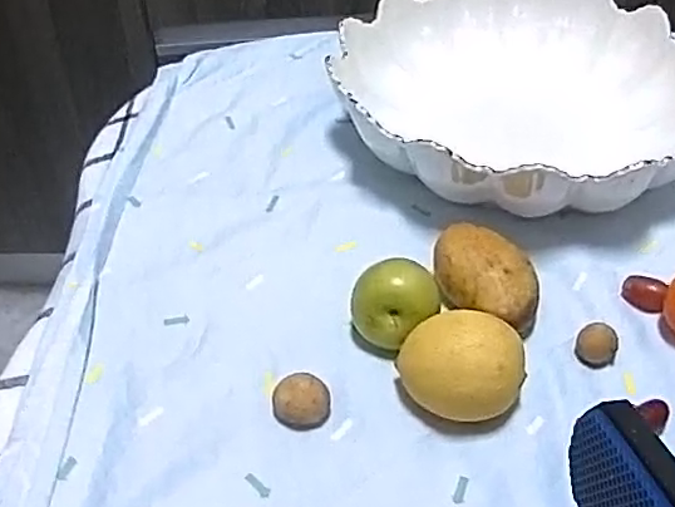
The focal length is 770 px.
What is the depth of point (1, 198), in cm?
104.6
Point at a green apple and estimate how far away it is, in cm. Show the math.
Pixel: (395, 301)
Endpoints: (355, 335), (425, 268)
Span in the image = sqrt((425 - 355)^2 + (335 - 268)^2) = 97 px
Actual span ≈ 4.9 cm
Distance from the camera = focal length * actual span / span in the image = 770 * 4.9 / 97 = 38.9 cm
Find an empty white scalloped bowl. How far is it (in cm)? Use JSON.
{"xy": [527, 101], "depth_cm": 56.9}
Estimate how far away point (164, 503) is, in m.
0.333
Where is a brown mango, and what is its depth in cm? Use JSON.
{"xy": [486, 270], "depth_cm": 39.8}
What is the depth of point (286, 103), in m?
0.606
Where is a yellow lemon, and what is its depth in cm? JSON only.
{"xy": [461, 364], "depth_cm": 33.2}
